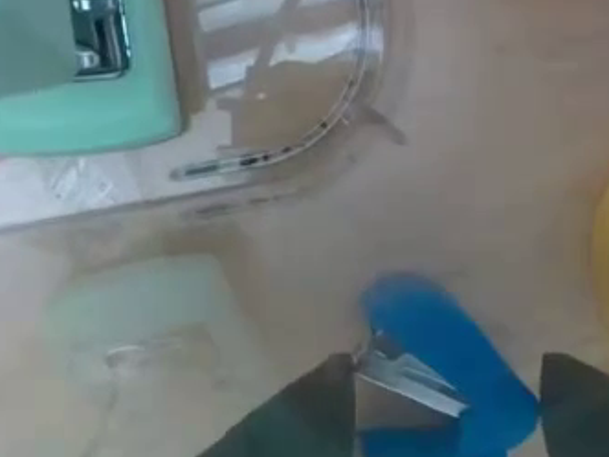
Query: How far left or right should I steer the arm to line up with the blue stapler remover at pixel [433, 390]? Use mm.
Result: 2 millimetres to the left
